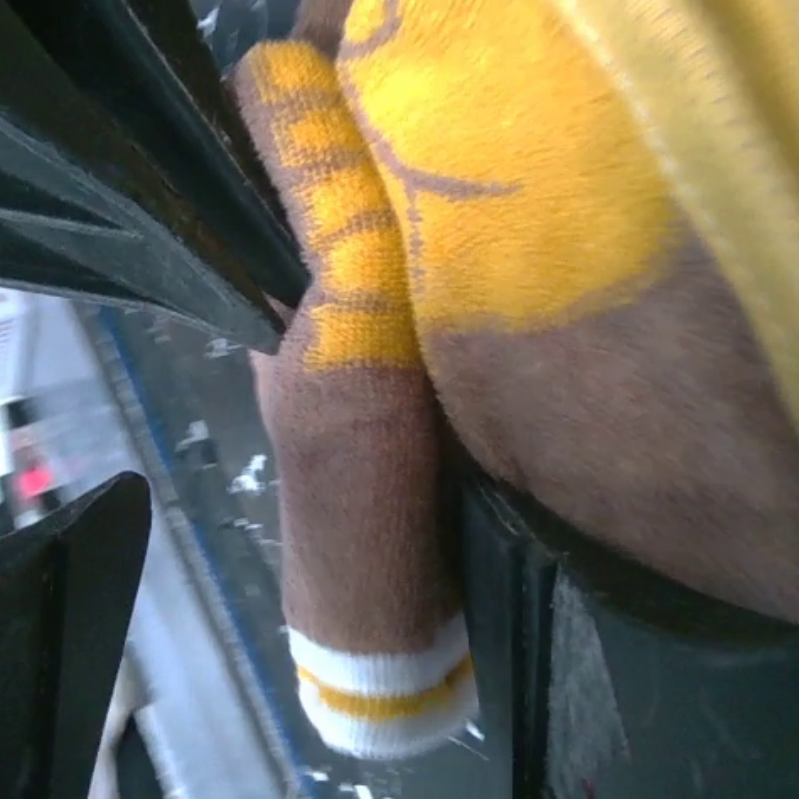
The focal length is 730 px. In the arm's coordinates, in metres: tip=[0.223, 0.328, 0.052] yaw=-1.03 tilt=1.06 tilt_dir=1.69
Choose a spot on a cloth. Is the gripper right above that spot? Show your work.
Cloth: pixel (641, 225)
Going straight down, the gripper lands at: (300, 486)
Error right in the picture ≈ 0.051 m
Error up in the picture ≈ 0.063 m
Picture right, in the arm's axes = (cos(yaw), sin(yaw)) = (cos(-1.03), sin(-1.03)) = (0.515, -0.857)
Picture up, in the arm's axes = (-sin(yaw), cos(yaw)) = (0.857, 0.515)
Move = error right × picture right + error up × picture up = 0.051 × (0.515, -0.857) + 0.063 × (0.857, 0.515) = (0.080, -0.011) m
New position = tip + move = (0.223, 0.328) + (0.080, -0.011) = (0.303, 0.317) m
Length of the move = √(0.080² + (-0.011)²) = 0.081 m
Lined up (within 0.02 m)? 0.081 ≥ 0.02, so no
